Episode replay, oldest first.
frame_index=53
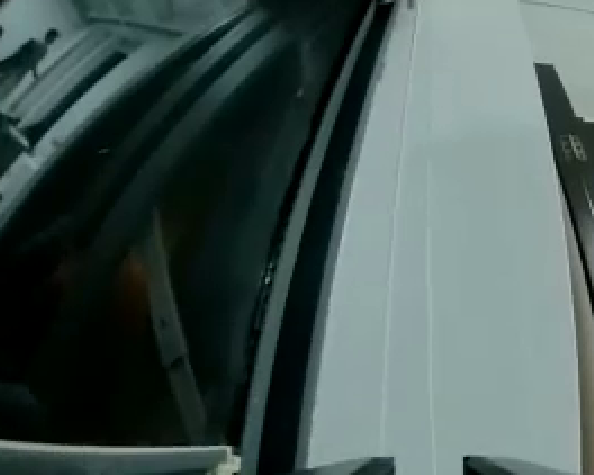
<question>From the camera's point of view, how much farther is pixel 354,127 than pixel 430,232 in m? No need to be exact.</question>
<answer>0.10 m.</answer>
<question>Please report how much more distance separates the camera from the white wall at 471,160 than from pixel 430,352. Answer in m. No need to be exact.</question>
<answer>0.09 m.</answer>
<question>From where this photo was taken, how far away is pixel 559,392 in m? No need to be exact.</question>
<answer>0.22 m.</answer>
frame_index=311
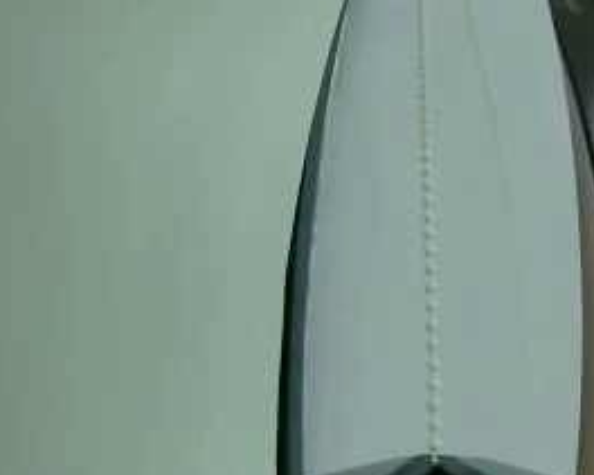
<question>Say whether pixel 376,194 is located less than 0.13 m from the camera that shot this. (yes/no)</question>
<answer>No.</answer>
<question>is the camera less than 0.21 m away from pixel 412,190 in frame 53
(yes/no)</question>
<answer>No.</answer>
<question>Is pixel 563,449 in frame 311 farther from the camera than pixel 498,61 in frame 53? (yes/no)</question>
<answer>No.</answer>
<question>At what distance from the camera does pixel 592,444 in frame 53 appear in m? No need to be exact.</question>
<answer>0.22 m.</answer>
